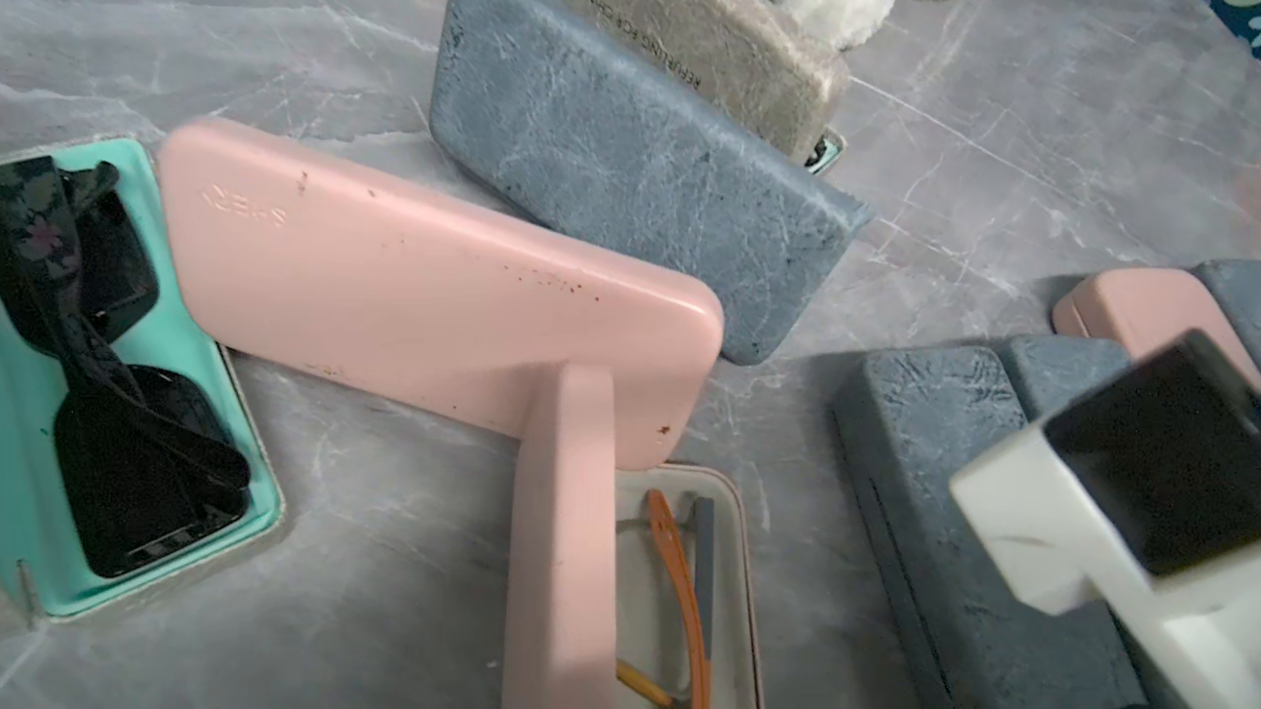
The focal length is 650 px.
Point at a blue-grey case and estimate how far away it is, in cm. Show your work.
Pixel: (569, 124)
Opposite edges: (440, 42), (813, 293)
Size in the image = sqrt((813 - 440)**2 + (293 - 42)**2) = 450 px
Actual size ~ 15.8 cm
Distance from the camera = focal length * actual size / size in the image = 650 * 15.8 / 450 = 22.8 cm
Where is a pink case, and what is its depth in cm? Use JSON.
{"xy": [347, 274], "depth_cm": 19.0}
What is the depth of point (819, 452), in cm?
26.7
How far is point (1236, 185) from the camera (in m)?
0.423
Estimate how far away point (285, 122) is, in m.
0.281
